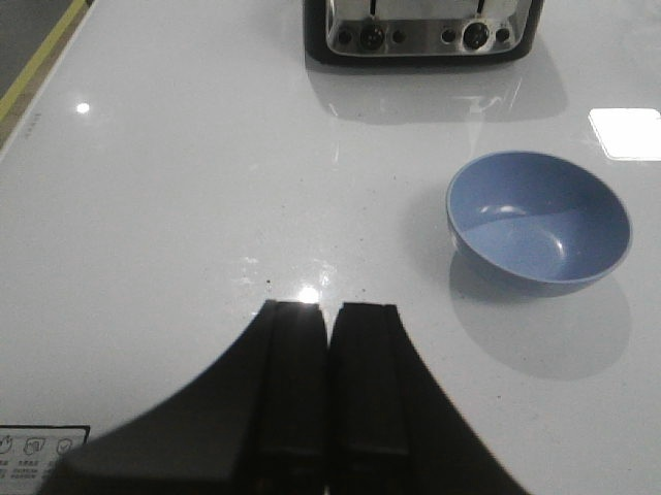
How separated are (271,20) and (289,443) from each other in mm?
695

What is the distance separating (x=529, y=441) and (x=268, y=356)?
0.300 meters

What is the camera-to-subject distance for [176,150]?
20.58 inches

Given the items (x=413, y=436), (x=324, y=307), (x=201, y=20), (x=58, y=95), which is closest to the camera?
(x=413, y=436)

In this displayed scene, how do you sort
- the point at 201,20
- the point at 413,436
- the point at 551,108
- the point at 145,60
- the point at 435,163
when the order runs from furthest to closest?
the point at 201,20 > the point at 145,60 > the point at 551,108 > the point at 435,163 > the point at 413,436

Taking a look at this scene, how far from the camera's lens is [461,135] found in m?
0.528

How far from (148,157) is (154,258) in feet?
0.436

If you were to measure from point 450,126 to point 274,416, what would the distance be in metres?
0.497

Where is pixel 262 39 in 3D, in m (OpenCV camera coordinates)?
(-0.089, -0.240, 0.659)

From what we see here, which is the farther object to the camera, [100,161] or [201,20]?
[201,20]

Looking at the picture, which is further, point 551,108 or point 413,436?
point 551,108

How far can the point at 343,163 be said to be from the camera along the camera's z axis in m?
0.505

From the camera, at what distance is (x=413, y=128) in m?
0.538

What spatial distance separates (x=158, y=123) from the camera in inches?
21.73

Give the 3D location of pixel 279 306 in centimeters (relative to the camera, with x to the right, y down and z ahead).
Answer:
(-1.1, 1.8, 11.1)

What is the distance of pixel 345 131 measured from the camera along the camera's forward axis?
1.759 ft

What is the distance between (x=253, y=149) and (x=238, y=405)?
0.463 meters

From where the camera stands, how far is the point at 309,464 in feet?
0.235

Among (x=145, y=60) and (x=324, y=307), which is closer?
(x=324, y=307)

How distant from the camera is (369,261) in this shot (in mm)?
426

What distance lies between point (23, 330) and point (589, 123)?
0.558 meters

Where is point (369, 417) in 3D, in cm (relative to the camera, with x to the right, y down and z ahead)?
(0.6, 2.9, 7.8)

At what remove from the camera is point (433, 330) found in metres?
0.384
